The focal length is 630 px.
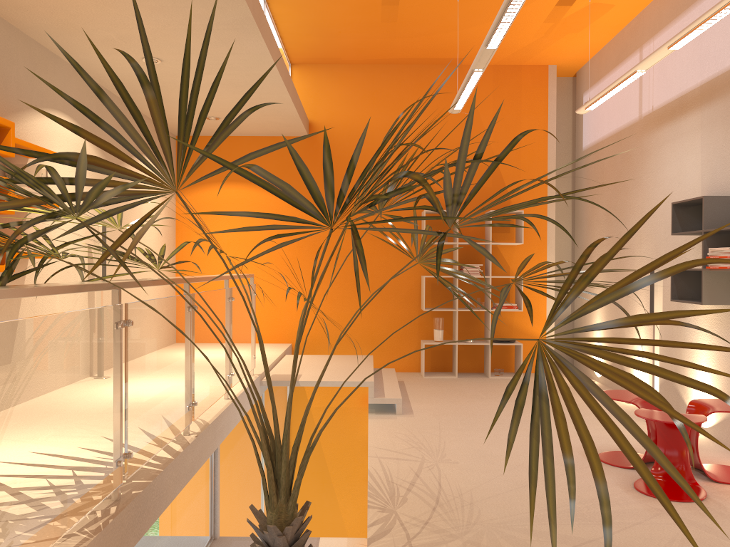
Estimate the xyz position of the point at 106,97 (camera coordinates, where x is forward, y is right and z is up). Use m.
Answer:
(1.79, -0.73, 0.50)

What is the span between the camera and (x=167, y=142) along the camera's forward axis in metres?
1.97

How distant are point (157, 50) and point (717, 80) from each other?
169 inches

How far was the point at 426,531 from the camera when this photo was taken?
3147 mm

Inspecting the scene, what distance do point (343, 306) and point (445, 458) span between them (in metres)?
3.76

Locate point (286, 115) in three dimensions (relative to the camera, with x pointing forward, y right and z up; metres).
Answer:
(6.84, -0.85, 1.71)

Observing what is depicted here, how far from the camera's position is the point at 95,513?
2.46 m

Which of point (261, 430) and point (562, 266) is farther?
point (562, 266)

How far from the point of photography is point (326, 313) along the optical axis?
7923 millimetres

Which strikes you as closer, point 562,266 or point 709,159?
point 709,159

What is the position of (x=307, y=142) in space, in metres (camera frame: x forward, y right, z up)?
(7.90, -0.72, 1.64)

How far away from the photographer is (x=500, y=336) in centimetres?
791

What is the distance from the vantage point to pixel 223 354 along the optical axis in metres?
4.36

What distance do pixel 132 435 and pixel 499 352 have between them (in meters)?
5.87

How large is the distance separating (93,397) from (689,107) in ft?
16.7

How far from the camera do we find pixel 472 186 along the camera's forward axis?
25.9 ft

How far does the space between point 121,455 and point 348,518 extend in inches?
233

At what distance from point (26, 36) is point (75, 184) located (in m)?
3.39

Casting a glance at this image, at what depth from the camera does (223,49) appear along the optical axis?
4758 millimetres

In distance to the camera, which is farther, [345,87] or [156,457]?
[345,87]

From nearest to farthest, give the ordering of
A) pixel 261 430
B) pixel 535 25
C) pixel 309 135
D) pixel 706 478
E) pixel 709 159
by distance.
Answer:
pixel 309 135, pixel 261 430, pixel 706 478, pixel 709 159, pixel 535 25

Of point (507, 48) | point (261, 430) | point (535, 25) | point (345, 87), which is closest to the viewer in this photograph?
point (261, 430)

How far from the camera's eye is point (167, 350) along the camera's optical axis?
10.3 ft
